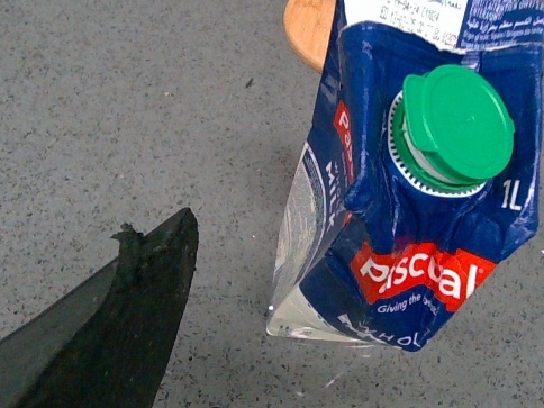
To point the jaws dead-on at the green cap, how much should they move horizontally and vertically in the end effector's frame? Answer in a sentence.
To aim the arm at the green cap, jog it 0.7 inches to the right and 0.7 inches up.
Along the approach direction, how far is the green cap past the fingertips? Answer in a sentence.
The remaining forward travel before the fingers are even with the green cap is 0.7 inches.
